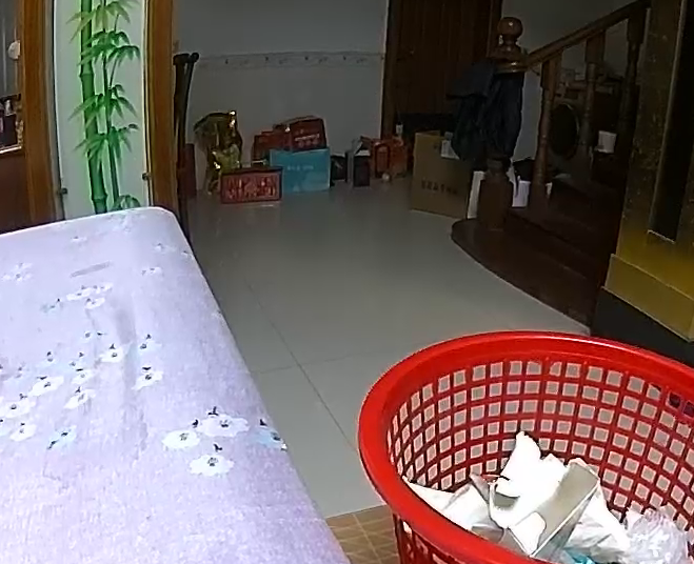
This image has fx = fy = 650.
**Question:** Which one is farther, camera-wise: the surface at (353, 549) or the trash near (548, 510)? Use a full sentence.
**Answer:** Comparing how far the surface at (353, 549) and the trash near (548, 510) are from the camera, the farther is the surface at (353, 549).

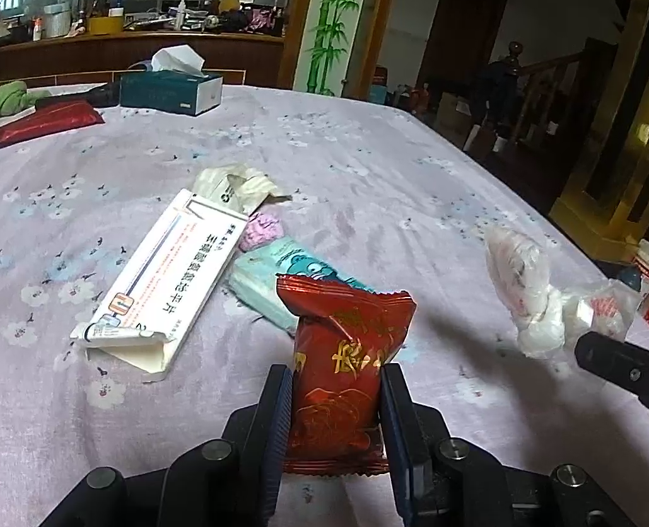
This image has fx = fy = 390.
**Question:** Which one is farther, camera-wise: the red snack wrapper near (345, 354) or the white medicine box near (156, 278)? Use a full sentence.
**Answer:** Comparing how far the red snack wrapper near (345, 354) and the white medicine box near (156, 278) are from the camera, the farther is the white medicine box.

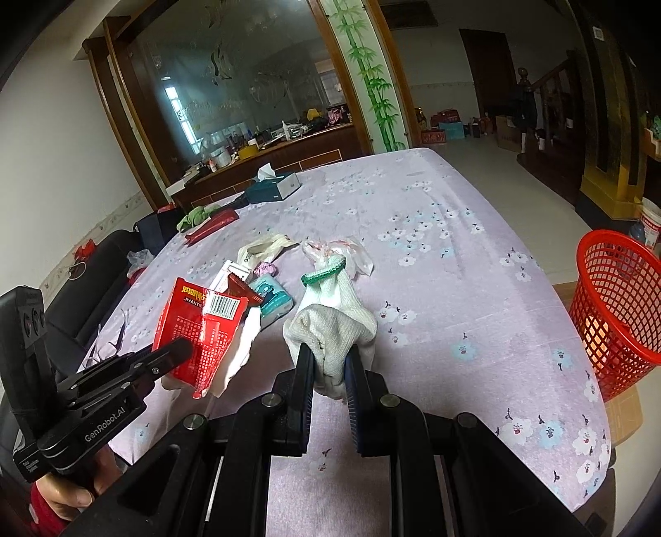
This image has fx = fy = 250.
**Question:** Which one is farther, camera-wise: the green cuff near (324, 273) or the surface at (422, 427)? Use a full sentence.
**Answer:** Comparing how far the green cuff near (324, 273) and the surface at (422, 427) are from the camera, the farther is the green cuff near (324, 273).

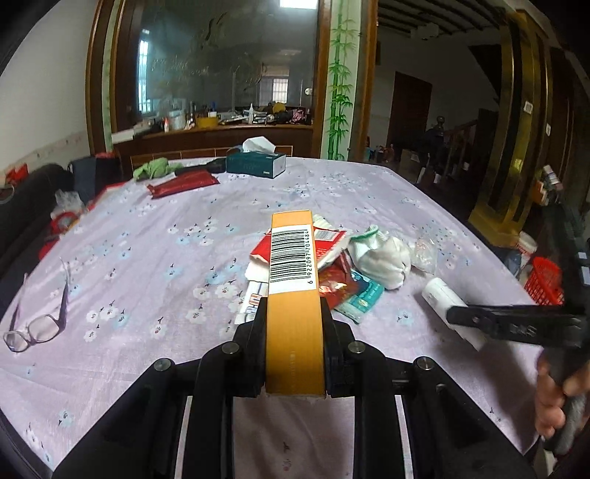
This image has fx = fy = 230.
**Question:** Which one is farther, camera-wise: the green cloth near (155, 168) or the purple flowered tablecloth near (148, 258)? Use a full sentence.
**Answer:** Comparing how far the green cloth near (155, 168) and the purple flowered tablecloth near (148, 258) are from the camera, the farther is the green cloth.

